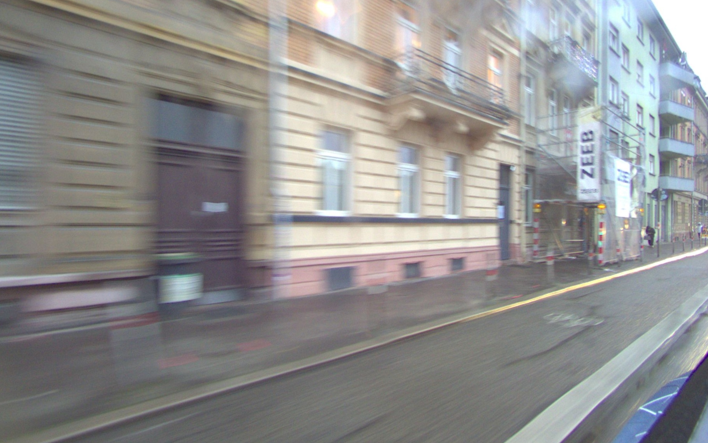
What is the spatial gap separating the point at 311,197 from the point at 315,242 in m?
0.88

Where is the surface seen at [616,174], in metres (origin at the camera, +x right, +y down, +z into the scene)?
(8.93, -1.54, 13.29)

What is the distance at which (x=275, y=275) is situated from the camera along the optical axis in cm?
712

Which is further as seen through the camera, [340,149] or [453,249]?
[453,249]

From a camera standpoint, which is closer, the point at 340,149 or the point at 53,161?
the point at 53,161

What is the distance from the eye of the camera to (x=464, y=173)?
11623 millimetres

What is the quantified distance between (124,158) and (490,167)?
10.4 meters

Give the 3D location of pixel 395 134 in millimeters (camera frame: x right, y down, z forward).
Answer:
(1015, -2024, 9369)

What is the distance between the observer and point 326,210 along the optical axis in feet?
27.0

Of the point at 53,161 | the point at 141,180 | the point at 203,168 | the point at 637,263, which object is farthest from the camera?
the point at 637,263

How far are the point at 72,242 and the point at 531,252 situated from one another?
13.8 m

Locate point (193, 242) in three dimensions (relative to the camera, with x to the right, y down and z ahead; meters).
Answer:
(-2.69, 0.33, 6.34)

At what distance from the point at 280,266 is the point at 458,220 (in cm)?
596

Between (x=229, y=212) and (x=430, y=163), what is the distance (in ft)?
18.6

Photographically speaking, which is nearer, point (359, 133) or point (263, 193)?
point (263, 193)

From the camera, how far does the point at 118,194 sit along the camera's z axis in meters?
5.40

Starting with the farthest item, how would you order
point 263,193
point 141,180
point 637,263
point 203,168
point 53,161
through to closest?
point 637,263
point 263,193
point 203,168
point 141,180
point 53,161

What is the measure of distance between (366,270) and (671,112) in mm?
32935

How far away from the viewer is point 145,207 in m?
5.64

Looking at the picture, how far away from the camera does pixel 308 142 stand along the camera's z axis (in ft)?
25.0

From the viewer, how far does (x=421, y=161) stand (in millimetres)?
10300

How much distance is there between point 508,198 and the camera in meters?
13.7

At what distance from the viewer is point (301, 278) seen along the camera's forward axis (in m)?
7.49
